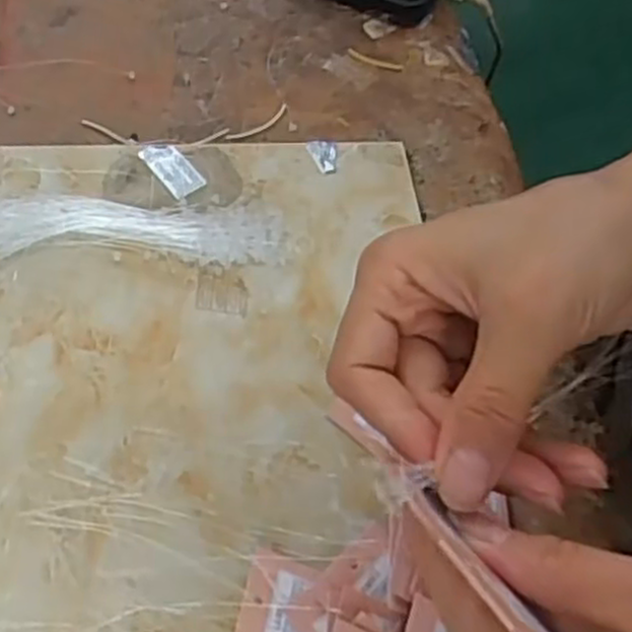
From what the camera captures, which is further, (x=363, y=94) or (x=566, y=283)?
(x=363, y=94)

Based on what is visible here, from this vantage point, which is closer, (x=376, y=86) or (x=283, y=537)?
(x=283, y=537)

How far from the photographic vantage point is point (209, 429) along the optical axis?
0.357 metres

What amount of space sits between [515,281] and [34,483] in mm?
217

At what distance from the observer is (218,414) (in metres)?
0.361

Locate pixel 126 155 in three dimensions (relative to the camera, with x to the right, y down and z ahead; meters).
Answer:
(-0.105, -0.088, 0.410)

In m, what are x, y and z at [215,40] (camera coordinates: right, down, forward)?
(-0.063, -0.178, 0.475)

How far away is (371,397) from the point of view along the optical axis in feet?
0.819

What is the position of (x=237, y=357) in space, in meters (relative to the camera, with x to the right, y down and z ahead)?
(-0.038, 0.019, 0.371)

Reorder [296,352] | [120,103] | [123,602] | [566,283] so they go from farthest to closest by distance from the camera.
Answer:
[120,103] > [296,352] > [123,602] > [566,283]

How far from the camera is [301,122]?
1.487 feet

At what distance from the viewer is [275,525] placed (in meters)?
0.344

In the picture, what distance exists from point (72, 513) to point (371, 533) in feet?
0.409

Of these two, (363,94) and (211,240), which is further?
(363,94)

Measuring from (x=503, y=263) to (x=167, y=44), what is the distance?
0.313 metres

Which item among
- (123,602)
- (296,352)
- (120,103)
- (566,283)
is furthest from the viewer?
(120,103)

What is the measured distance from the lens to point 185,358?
0.368 metres

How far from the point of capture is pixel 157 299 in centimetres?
37.7

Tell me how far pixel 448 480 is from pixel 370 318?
5.2 cm

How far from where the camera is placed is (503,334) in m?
0.236

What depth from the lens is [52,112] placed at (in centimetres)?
43.0

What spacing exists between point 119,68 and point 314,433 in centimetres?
25.4
